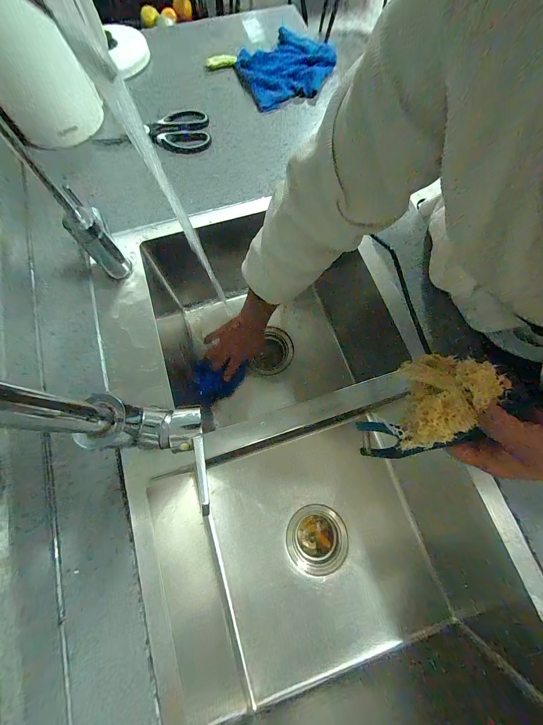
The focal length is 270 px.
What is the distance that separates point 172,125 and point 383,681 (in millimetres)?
927

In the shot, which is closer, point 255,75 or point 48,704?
point 48,704

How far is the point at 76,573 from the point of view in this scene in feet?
0.935

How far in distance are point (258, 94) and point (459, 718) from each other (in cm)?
94.6

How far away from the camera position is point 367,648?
1.425 ft

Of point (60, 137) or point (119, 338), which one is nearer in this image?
point (119, 338)

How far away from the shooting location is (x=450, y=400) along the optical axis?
0.203 m

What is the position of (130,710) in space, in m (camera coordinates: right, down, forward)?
(-0.132, 0.325, 0.255)

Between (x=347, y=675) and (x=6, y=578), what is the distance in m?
0.488

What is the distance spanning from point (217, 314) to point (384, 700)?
0.675 m

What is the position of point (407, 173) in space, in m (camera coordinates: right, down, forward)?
(0.096, -0.133, 0.192)

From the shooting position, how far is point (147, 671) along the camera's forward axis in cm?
26.1

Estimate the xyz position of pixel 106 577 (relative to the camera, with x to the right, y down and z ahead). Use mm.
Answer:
(-173, 225, 286)

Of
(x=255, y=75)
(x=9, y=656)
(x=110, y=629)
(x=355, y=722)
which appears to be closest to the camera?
(x=9, y=656)

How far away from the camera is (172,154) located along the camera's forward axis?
0.443 m

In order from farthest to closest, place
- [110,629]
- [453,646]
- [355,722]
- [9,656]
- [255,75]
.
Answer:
1. [255,75]
2. [453,646]
3. [355,722]
4. [110,629]
5. [9,656]

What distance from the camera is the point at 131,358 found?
35.8 centimetres

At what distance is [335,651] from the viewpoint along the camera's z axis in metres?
0.437

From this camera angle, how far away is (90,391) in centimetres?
33.5

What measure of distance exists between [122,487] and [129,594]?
10.4 cm

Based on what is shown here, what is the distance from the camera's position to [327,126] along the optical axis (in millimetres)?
208

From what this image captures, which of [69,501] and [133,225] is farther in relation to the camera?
[133,225]

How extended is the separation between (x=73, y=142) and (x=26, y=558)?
0.594 meters
